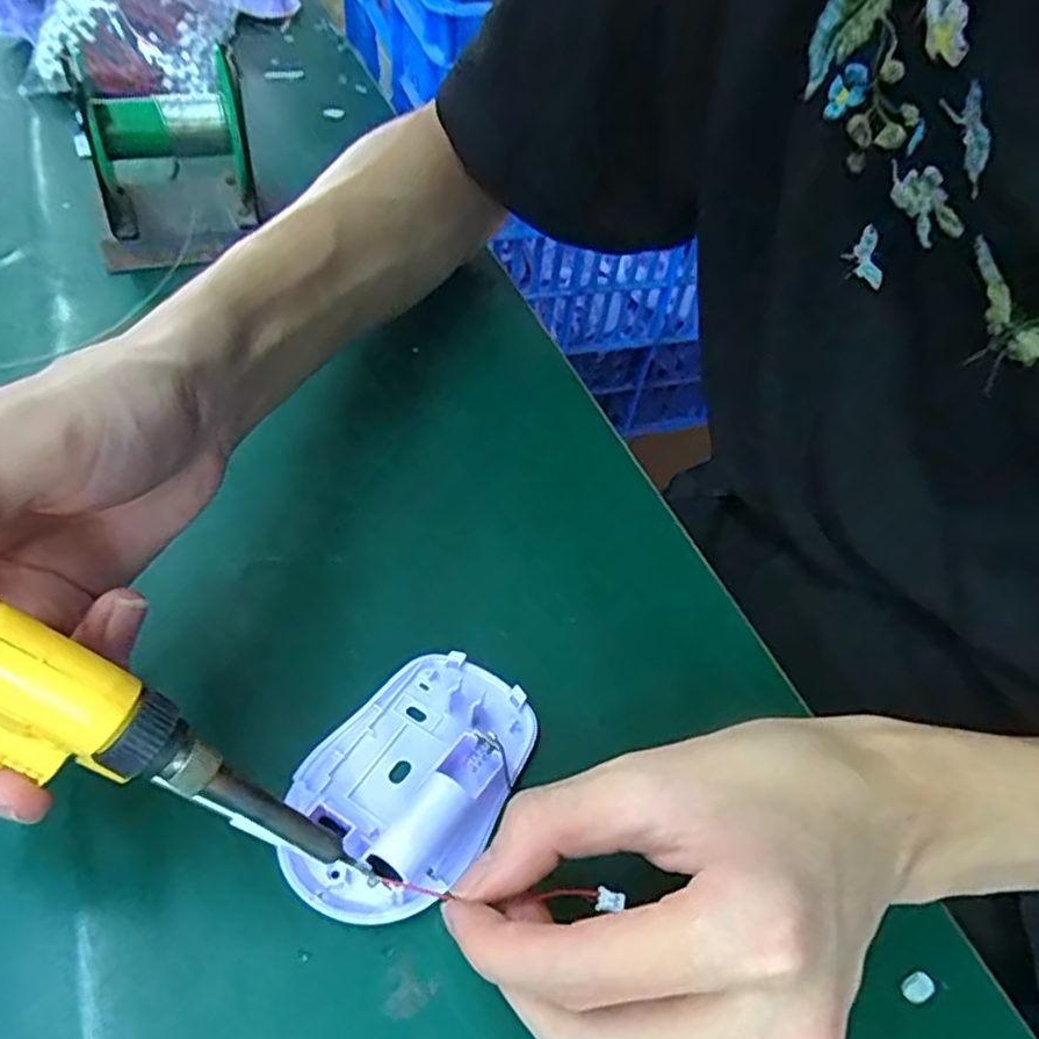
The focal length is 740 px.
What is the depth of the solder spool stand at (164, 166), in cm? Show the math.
Opposite edges: (78, 70), (113, 271)
True span ≈ 10.9 cm
Span in pixels = √((113 - 78)² + (271 - 70)²) = 204 px
Depth = focal length × true span / span in pixels = 740 × 10.9 / 204 = 39.5 cm
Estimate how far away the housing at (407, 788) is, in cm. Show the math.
Opposite edges: (504, 682), (306, 903)
True span ≈ 9.7 cm
Span in pixels = √((504 - 306)² + (903 - 682)²) = 297 px
Depth = focal length × true span / span in pixels = 740 × 9.7 / 297 = 24.2 cm
